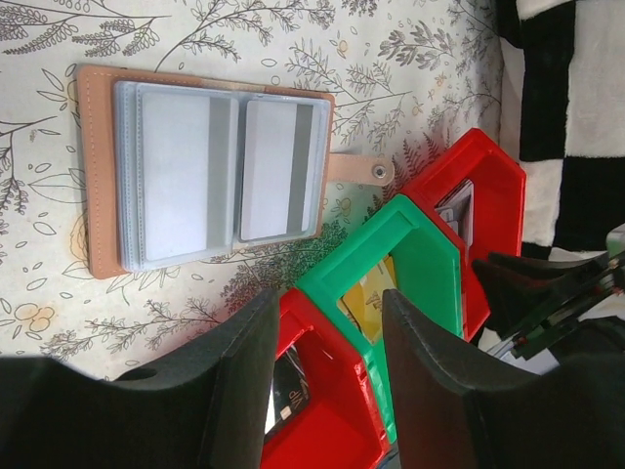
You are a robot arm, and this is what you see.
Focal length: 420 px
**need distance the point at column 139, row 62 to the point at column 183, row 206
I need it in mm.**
Straight line: 74 mm.

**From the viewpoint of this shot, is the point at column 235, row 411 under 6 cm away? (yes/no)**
No

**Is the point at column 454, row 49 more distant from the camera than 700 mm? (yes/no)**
No

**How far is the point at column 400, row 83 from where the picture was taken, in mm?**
The point at column 400, row 83 sits about 342 mm away.

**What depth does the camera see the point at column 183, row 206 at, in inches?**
Maybe 9 in.

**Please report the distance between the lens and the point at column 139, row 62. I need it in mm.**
207 mm.

